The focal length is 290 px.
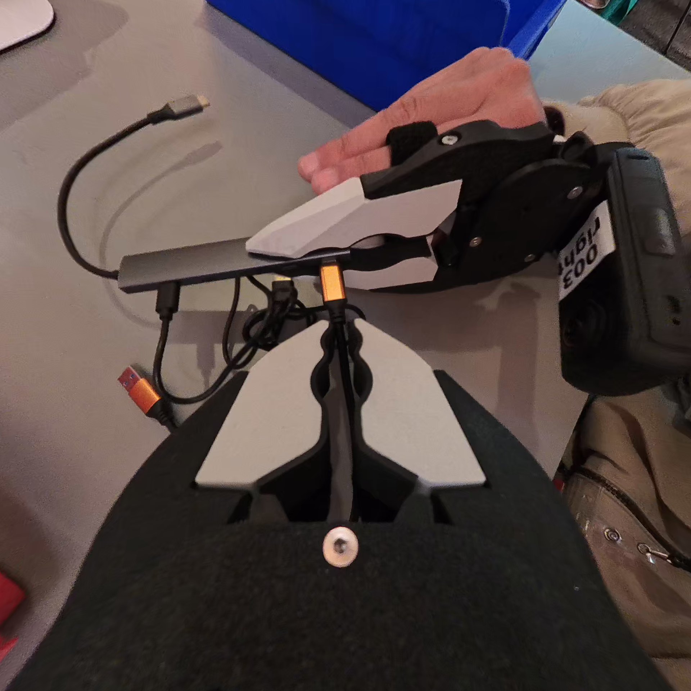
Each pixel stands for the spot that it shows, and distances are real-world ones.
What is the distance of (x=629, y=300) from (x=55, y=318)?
11.53 inches

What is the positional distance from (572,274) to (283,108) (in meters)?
0.264

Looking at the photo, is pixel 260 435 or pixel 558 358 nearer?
pixel 260 435

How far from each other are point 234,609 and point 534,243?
0.185 m

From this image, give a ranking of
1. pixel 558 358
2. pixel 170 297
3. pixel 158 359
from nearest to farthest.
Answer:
pixel 170 297 < pixel 158 359 < pixel 558 358

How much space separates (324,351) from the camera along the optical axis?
106 millimetres

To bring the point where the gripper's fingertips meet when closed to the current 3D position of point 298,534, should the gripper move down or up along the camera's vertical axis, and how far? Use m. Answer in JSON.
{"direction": "down", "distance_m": 0.043}

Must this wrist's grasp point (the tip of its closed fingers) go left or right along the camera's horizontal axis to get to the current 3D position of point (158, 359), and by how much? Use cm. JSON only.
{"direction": "left", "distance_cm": 10.6}

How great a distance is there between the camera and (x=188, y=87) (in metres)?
0.245

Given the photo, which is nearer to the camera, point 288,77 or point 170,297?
point 170,297

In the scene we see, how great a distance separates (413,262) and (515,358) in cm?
12.4

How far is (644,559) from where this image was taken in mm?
208

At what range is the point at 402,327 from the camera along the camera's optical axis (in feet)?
0.700

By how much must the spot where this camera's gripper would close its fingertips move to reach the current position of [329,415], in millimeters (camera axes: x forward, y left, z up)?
(47, 9, -56)

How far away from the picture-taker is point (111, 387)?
0.177m

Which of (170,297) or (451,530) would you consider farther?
(170,297)

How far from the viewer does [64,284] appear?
0.189 metres

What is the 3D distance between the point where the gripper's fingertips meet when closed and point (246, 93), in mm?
250

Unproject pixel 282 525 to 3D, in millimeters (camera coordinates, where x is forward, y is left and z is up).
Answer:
(52, 11, -32)

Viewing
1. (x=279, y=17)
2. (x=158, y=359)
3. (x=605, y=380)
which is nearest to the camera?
(x=605, y=380)

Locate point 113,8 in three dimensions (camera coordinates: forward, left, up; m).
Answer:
(0.257, 0.205, 0.299)

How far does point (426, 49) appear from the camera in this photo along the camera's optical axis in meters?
0.201

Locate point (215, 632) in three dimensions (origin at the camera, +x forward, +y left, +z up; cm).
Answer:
(4.0, 1.8, -4.0)

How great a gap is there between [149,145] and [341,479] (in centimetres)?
28.5

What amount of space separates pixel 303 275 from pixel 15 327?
18.4cm

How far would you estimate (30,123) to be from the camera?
0.216m

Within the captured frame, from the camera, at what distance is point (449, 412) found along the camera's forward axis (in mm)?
79
